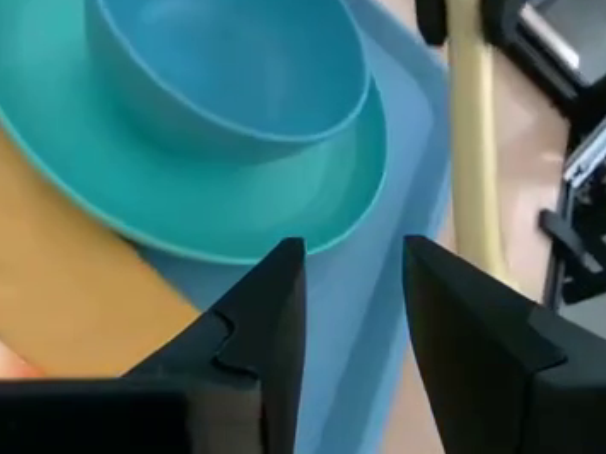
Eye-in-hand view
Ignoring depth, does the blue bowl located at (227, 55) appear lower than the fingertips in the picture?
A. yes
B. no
B

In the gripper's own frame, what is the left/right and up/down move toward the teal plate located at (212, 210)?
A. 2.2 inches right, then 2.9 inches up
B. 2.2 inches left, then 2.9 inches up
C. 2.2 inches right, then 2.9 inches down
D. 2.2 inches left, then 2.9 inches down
D

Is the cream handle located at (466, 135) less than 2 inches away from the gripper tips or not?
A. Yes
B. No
A

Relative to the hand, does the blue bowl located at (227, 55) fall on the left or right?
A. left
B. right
A

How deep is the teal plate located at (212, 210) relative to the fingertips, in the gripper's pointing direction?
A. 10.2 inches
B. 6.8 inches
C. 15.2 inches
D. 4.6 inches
B

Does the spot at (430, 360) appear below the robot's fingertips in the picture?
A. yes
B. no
A

